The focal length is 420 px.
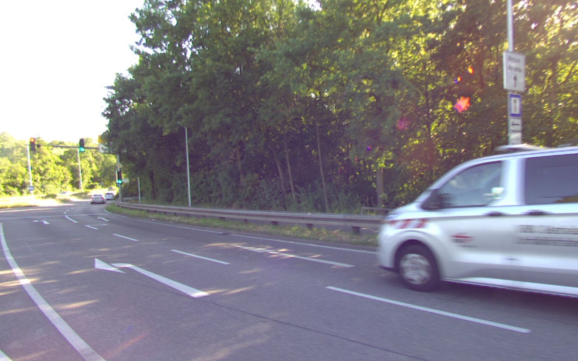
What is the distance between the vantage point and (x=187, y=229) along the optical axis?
60.2 ft

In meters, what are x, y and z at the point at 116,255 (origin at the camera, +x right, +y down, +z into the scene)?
(-4.20, 1.78, 10.31)

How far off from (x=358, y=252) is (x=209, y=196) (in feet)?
63.9

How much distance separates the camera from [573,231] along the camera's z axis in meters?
4.53

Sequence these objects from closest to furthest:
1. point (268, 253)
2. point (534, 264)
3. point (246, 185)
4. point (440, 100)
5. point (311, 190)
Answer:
point (534, 264)
point (268, 253)
point (440, 100)
point (311, 190)
point (246, 185)

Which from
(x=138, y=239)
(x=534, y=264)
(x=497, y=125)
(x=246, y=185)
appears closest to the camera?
(x=534, y=264)

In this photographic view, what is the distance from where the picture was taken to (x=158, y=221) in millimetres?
22736

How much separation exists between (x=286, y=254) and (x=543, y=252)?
6044 millimetres

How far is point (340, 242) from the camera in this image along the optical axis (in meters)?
11.3

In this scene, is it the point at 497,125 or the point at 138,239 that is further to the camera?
the point at 138,239

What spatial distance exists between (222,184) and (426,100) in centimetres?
1275

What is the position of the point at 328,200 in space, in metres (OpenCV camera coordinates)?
(1.80, 0.89, 18.92)

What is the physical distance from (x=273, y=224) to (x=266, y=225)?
5.97ft

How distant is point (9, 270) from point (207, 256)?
3950mm

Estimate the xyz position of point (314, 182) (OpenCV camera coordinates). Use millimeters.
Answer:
(1292, 99, 21474)

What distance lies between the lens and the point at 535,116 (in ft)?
39.0

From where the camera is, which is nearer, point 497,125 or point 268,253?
point 268,253

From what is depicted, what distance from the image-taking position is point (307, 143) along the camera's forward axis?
2046cm

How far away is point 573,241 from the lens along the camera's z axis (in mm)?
4513

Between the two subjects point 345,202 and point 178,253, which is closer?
point 178,253

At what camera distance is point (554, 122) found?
11923 mm

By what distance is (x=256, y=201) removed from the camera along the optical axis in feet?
75.2

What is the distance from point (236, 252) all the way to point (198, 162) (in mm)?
21192
